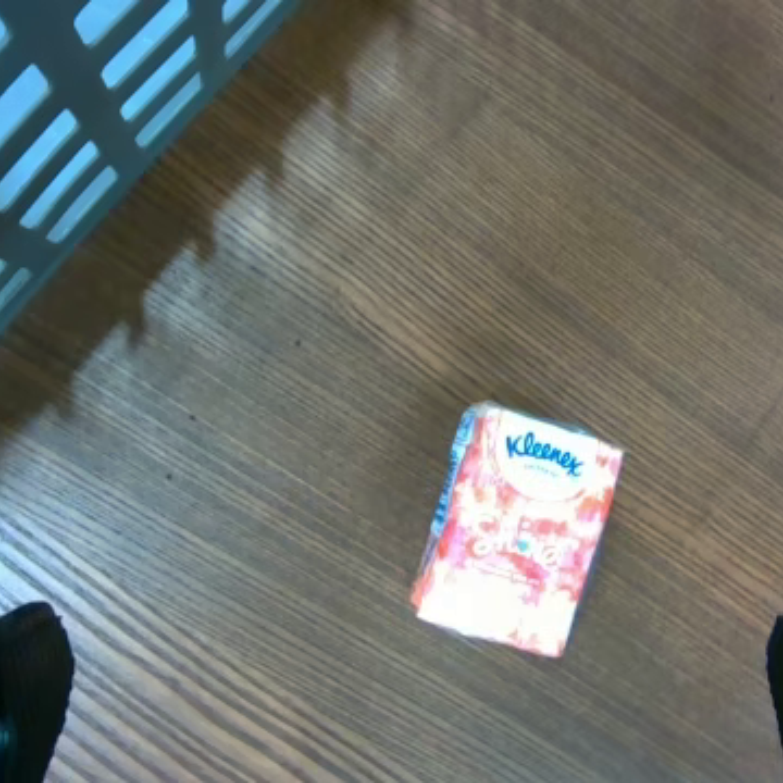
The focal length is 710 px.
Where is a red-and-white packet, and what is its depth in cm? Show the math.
Location: (536, 470)
Endpoints: (481, 639), (547, 423)
Size in the image = √((547 - 481)² + (639 - 423)²) = 226 px
Physical size ≈ 7.5 cm
Depth = focal length · physical size / size in the image = 710 · 7.5 / 226 = 23.6 cm
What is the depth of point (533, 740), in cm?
26.2
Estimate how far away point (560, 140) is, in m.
0.272
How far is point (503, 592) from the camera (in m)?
0.234
